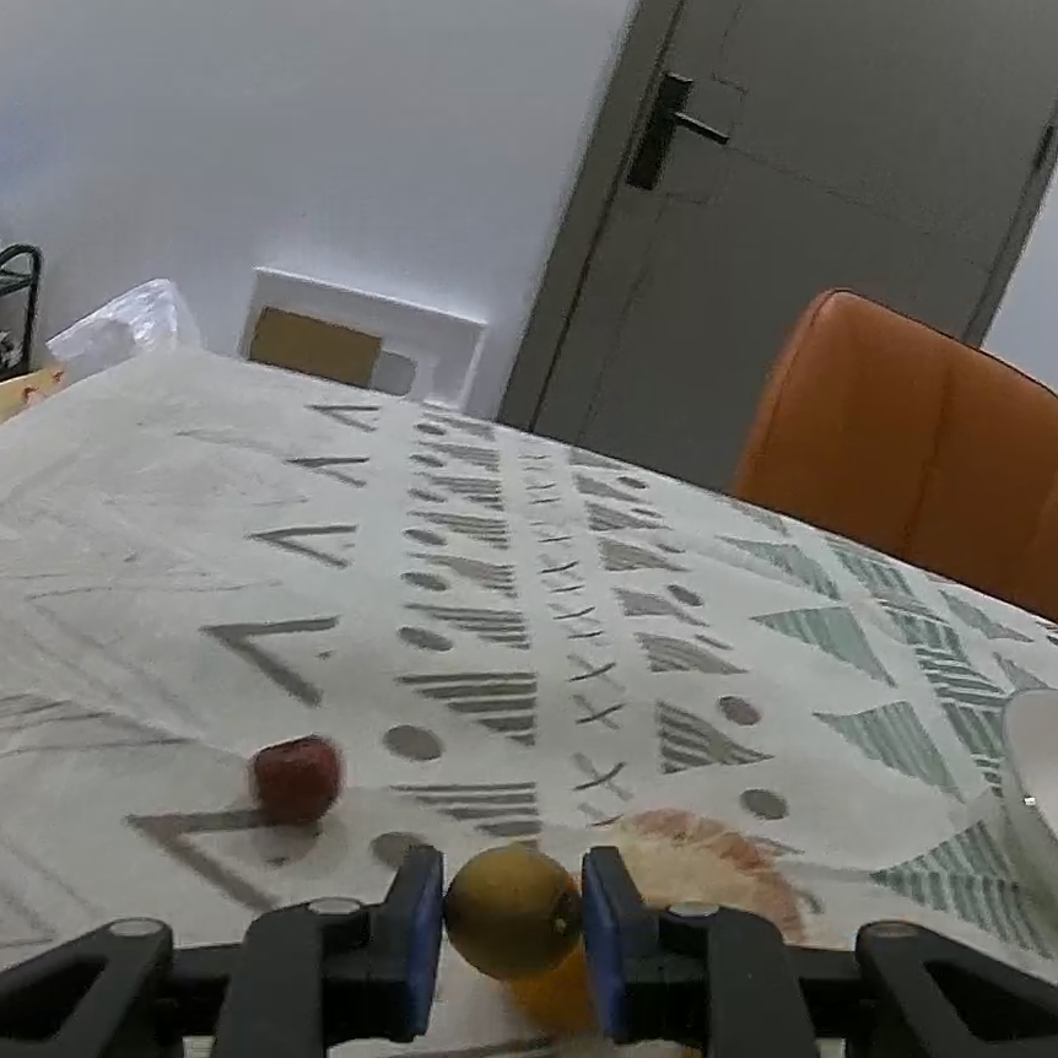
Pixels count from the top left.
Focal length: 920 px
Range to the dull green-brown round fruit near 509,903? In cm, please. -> That's 13.1 cm.
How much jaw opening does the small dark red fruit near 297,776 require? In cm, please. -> Roughly 2.4 cm.
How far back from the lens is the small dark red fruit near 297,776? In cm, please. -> Depth: 23.3 cm.
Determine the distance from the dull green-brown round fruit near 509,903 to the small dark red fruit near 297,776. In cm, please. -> Estimated: 11.7 cm.
